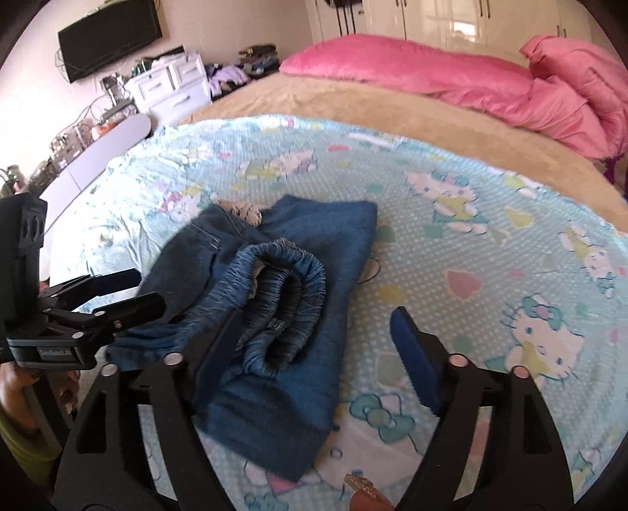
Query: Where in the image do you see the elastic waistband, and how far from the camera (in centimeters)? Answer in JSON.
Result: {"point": [283, 298], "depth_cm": 15.4}
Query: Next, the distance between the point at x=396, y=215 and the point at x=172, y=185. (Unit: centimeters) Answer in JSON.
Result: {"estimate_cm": 37.5}
